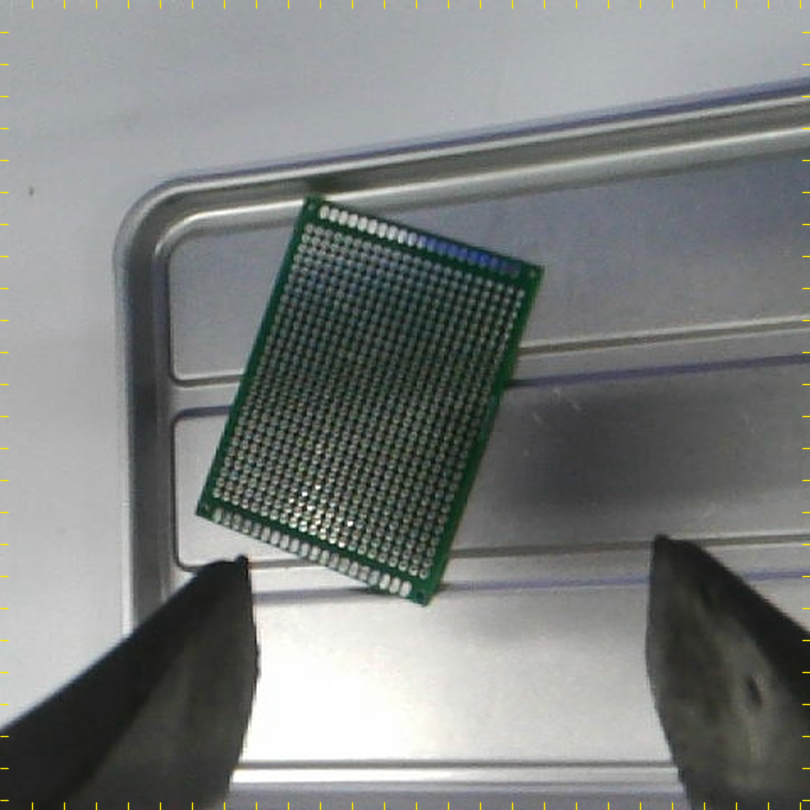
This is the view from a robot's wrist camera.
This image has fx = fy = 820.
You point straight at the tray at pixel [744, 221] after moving 6.2 cm to the right and 4.3 cm up.
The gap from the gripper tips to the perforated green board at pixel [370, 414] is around 7.6 cm.
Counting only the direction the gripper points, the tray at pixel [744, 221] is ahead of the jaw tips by 7.4 cm.
